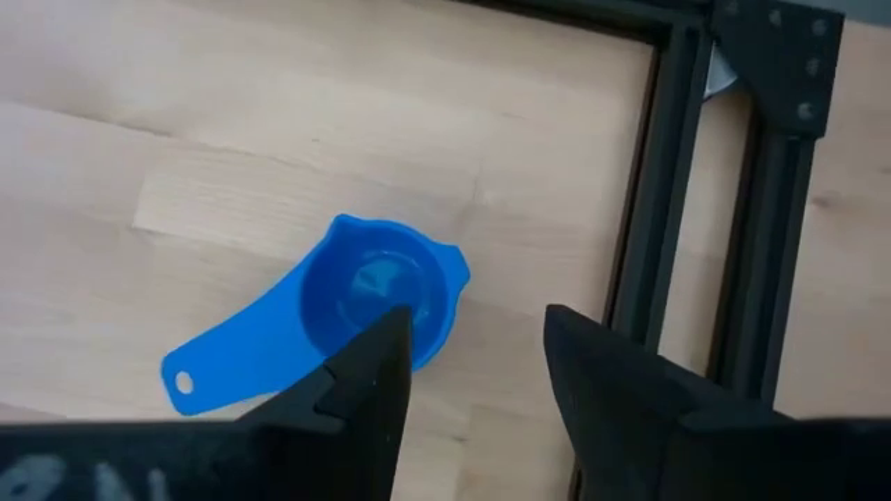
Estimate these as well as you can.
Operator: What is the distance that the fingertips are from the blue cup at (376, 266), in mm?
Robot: 95 millimetres.
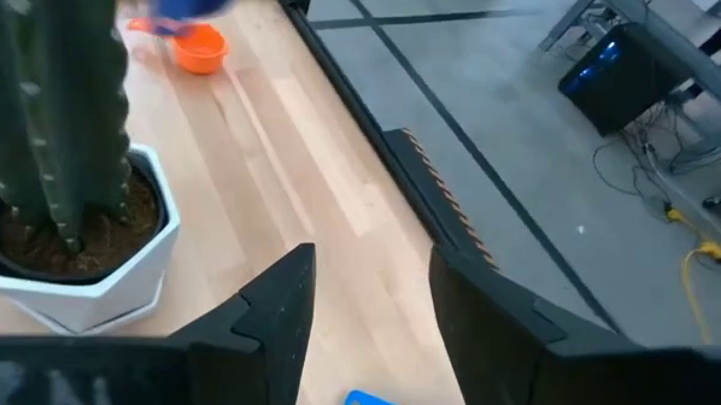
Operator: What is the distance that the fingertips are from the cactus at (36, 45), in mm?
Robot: 136 millimetres.
